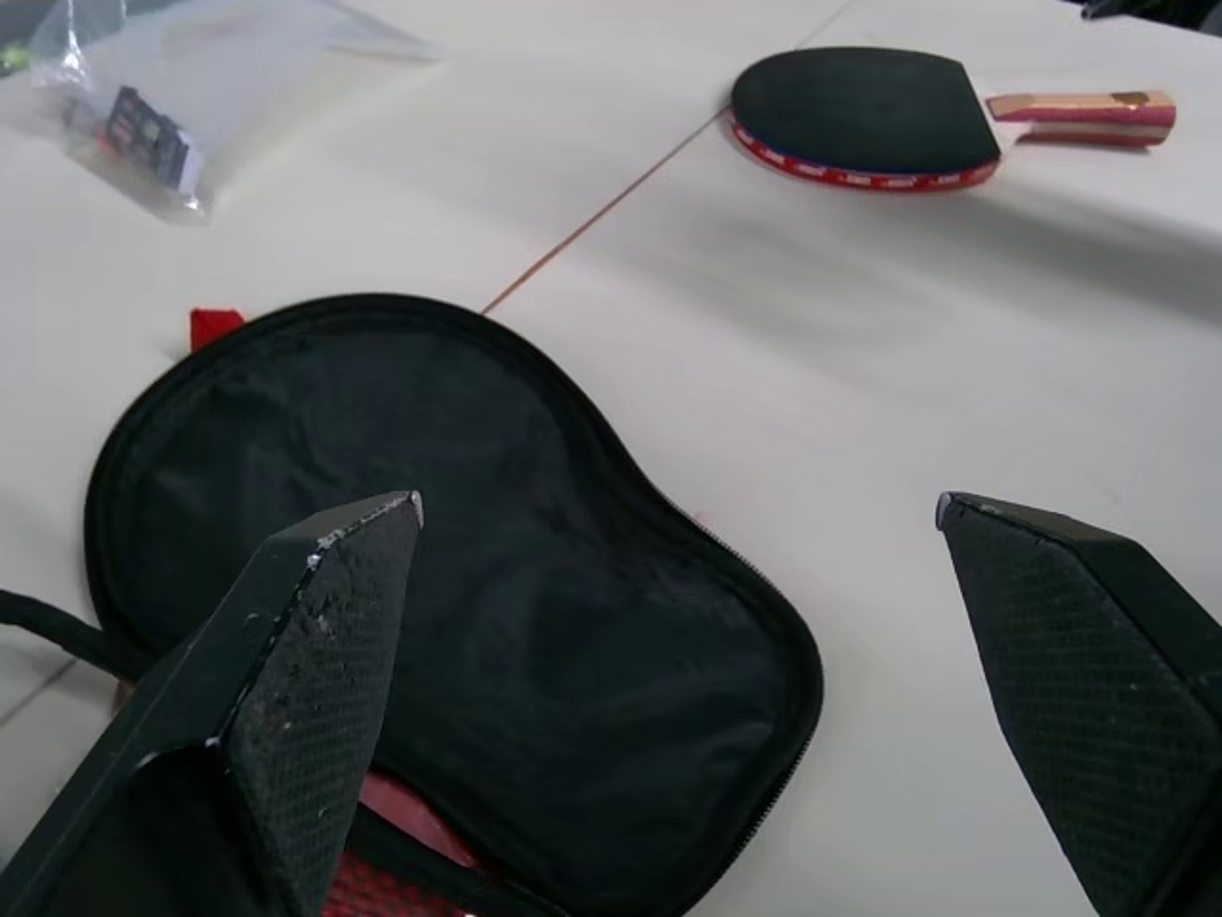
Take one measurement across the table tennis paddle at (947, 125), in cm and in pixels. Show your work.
Real span ~ 25.3 cm
Edge pixels: (732, 104), (1152, 146)
Span in pixels = sqrt((1152 - 732)**2 + (146 - 104)**2) = 422 px
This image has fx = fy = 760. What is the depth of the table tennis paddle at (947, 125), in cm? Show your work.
Depth = focal length * real span / span in pixels = 760 * 25.3 / 422 = 45.6 cm
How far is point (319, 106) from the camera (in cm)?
45.3
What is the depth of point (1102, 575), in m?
0.069
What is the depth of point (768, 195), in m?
0.404
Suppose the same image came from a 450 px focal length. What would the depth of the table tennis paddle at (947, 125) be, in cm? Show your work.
Depth = focal length * real span / span in pixels = 450 * 25.3 / 422 = 27.0 cm
